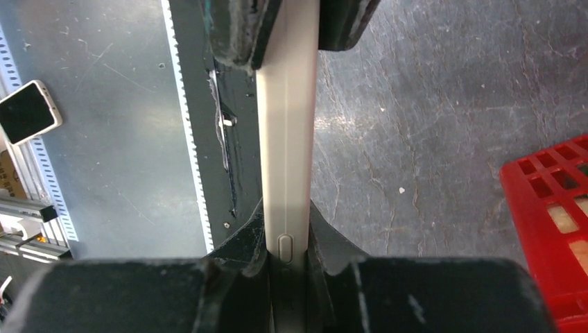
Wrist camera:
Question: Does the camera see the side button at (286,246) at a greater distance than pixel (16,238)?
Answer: no

